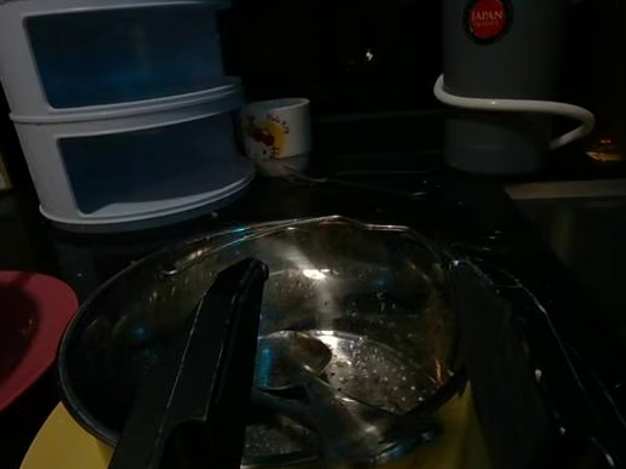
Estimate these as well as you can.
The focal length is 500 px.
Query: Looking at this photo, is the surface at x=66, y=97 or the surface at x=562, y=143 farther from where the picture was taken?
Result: The surface at x=562, y=143
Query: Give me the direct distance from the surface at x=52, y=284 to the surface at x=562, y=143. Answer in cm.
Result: 50.7 cm
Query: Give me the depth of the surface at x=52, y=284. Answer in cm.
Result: 34.9 cm
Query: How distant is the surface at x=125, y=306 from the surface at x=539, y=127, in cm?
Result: 43.9 cm
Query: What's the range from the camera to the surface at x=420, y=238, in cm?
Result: 22.3 cm
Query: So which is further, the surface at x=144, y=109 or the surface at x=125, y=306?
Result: The surface at x=144, y=109
